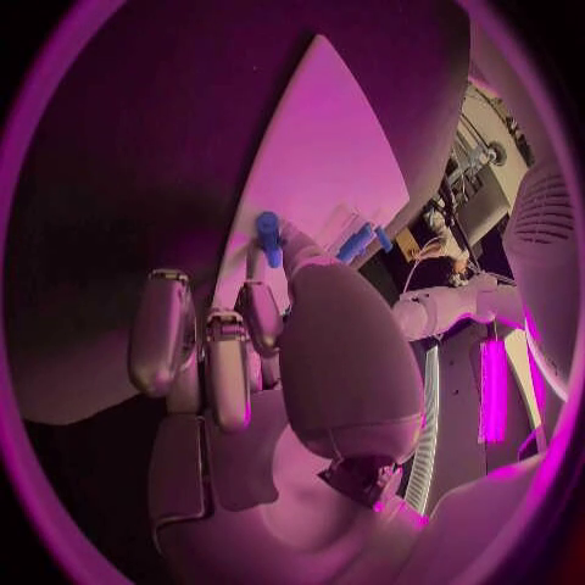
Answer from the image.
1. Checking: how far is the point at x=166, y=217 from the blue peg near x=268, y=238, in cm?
6.5 cm
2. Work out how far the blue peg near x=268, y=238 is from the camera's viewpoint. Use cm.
11.1 cm
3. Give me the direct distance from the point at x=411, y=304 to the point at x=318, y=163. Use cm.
42.0 cm
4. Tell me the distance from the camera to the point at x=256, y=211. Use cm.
10.0 cm
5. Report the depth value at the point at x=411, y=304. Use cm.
36.6 cm
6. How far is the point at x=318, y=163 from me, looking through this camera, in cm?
9.5 cm
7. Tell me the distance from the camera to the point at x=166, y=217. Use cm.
6.8 cm
